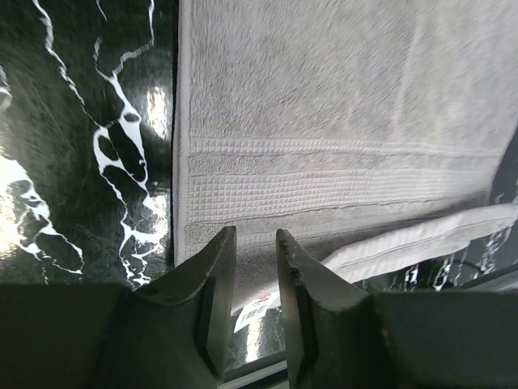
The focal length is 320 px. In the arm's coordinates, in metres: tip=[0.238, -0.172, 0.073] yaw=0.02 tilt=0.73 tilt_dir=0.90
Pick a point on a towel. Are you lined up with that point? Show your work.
Towel: at (341, 123)
Spot straight below the gripper: (210, 201)
Offset right in the picture ≈ 0.100 m
Offset up in the picture ≈ 0.045 m
Picture right, in the arm's axes = (cos(yaw), sin(yaw)) = (cos(0.02), sin(0.02)) = (1.000, 0.020)
Picture up, in the arm's axes = (-sin(yaw), cos(yaw)) = (-0.020, 1.000)
Move = offset right * picture right + offset up * picture up = 0.100 * (1.000, 0.020) + 0.045 * (-0.020, 1.000) = (0.099, 0.047) m
Target = tip + move = (0.238, -0.172) + (0.099, 0.047) = (0.337, -0.125) m
Distance to move = sqrt(0.099^2 + 0.047^2) = 0.110 m
Lined up (within 0.02 m)? 0.110 >= 0.02, so no
